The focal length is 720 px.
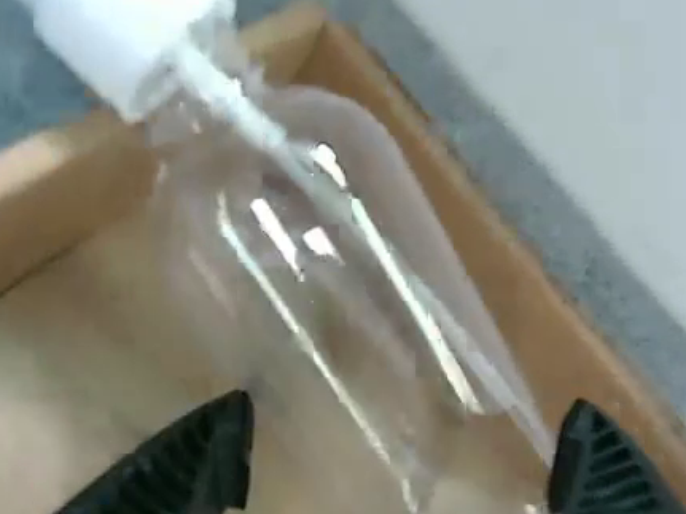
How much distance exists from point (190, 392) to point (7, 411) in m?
0.033

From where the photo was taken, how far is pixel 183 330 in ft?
0.464

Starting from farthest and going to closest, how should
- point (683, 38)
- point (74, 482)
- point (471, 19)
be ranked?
point (471, 19) > point (683, 38) > point (74, 482)

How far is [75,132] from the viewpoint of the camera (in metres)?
0.103

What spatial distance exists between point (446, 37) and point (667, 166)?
7.8 cm

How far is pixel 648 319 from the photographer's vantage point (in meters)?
0.231

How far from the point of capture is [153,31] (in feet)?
0.318

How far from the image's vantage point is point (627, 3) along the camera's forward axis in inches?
7.98

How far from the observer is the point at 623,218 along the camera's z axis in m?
0.239

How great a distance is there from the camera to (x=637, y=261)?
243 millimetres

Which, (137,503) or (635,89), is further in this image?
(635,89)

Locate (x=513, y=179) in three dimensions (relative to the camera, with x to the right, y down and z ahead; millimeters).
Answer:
(52, -24, 226)

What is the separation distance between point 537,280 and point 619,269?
0.266ft

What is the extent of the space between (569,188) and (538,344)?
0.080 metres

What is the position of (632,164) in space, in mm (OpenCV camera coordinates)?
(89, -28, 227)

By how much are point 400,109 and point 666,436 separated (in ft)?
0.305

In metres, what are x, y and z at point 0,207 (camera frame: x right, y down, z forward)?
(-0.046, -0.007, 0.095)

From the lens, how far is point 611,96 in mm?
219

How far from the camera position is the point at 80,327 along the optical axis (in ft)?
0.427

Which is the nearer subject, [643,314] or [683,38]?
[683,38]

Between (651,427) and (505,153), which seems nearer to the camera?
(651,427)

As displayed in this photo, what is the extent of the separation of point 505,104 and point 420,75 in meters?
0.033

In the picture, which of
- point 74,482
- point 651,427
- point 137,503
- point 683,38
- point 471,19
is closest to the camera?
point 137,503
